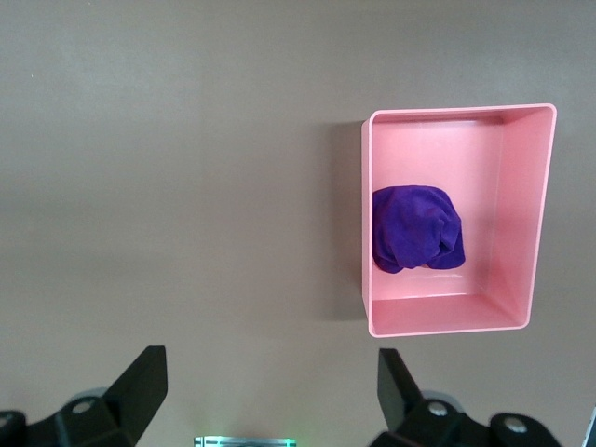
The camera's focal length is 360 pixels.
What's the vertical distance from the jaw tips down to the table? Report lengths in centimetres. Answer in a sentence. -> The tips are 42.3 centimetres up.
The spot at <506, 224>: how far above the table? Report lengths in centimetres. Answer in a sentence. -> Its height is 2.6 centimetres.
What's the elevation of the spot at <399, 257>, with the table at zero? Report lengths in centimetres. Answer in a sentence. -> Its height is 5.4 centimetres.
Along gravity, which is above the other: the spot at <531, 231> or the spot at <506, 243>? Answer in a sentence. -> The spot at <531, 231> is higher.
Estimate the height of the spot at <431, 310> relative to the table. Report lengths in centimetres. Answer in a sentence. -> Its height is 4.0 centimetres.
